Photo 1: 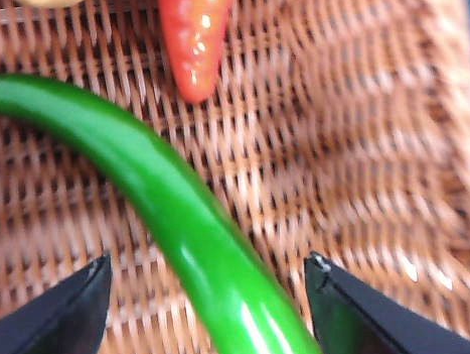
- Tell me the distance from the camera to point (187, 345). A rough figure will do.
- That's 17 centimeters.
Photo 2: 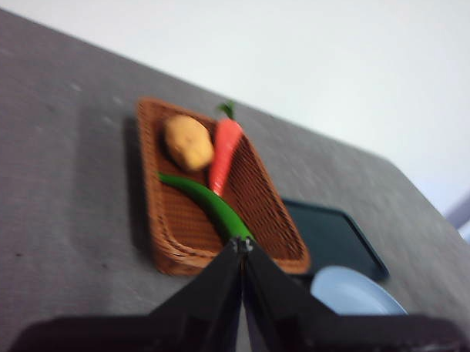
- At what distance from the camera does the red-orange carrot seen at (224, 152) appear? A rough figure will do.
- Roughly 52 centimeters from the viewpoint.
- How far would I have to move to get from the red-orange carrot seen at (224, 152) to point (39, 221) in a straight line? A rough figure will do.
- I get 26 centimeters.
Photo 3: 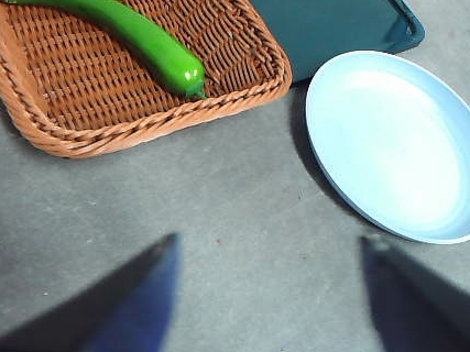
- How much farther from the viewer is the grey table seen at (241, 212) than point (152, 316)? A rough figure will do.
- About 26 centimeters.
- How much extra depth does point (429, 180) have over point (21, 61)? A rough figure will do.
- About 10 centimeters further away.
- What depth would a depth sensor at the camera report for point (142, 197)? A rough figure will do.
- The depth is 35 centimeters.
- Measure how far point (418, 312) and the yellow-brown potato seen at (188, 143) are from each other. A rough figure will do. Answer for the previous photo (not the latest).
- Roughly 46 centimeters in a straight line.
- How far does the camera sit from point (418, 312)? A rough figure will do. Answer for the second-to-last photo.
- Approximately 57 centimeters.
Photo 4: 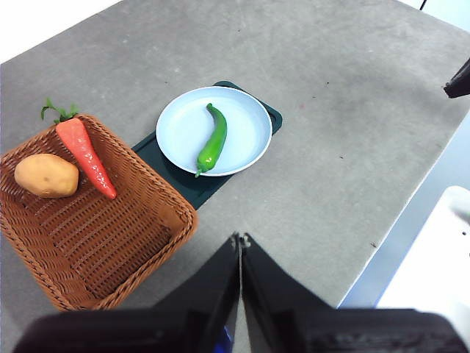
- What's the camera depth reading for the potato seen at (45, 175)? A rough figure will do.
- Maybe 47 centimeters.
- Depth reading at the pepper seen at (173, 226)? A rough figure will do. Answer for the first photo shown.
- Close to 14 centimeters.
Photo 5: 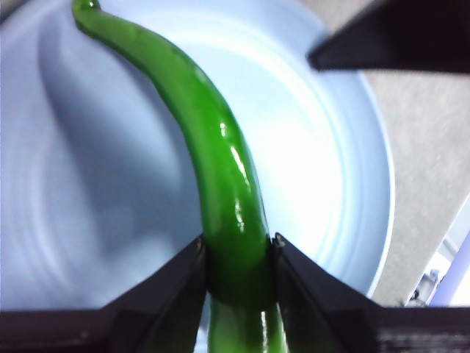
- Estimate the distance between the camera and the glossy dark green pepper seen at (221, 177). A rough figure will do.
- 13 centimeters.
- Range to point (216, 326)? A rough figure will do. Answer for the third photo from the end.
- Maybe 33 centimeters.
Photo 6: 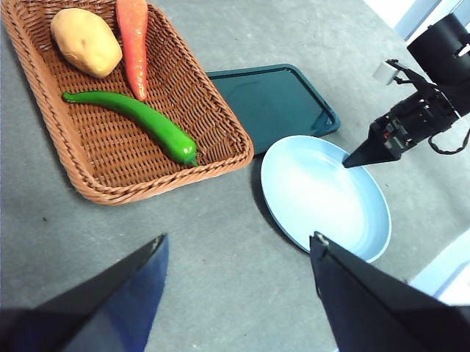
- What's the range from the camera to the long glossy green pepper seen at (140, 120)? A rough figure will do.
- Looks like 38 centimeters.
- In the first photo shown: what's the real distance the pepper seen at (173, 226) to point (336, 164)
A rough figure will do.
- Close to 7 centimeters.
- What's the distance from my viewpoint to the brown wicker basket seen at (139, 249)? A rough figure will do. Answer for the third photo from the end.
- Estimated at 48 centimeters.
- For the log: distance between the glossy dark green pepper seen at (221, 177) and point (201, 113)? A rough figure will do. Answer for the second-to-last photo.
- Straight line: 3 centimeters.
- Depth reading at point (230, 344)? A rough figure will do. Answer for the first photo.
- Its depth is about 14 centimeters.
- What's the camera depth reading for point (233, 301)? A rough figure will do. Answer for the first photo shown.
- The camera is 14 centimeters from point (233, 301).
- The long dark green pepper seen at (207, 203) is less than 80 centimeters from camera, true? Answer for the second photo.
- yes
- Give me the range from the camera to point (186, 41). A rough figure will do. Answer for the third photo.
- 41 centimeters from the camera.
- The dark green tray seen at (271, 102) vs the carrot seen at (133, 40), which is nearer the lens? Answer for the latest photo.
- The carrot is the nearer one.
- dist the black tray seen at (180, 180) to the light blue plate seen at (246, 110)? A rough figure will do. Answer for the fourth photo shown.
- 19 centimeters
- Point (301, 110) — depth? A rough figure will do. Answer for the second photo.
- The depth is 97 centimeters.
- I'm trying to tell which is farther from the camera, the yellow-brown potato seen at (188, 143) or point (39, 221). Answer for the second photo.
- The yellow-brown potato seen at (188, 143) is further.
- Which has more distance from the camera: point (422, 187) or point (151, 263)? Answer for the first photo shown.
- I'd go with point (151, 263).
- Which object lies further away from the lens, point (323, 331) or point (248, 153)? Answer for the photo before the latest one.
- It would be point (248, 153).
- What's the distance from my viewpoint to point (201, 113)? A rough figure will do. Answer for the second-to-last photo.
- 13 centimeters from the camera.
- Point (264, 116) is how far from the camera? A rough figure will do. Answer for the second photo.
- Roughly 89 centimeters from the viewpoint.
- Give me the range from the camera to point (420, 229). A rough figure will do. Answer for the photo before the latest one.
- 31 centimeters from the camera.
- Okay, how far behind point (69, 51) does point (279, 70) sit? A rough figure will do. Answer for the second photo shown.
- My estimate is 24 centimeters.
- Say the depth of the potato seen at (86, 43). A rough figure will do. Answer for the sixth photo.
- Looks like 38 centimeters.
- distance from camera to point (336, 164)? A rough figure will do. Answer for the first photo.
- Approximately 17 centimeters.
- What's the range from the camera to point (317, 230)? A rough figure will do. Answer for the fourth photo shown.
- Roughly 51 centimeters.
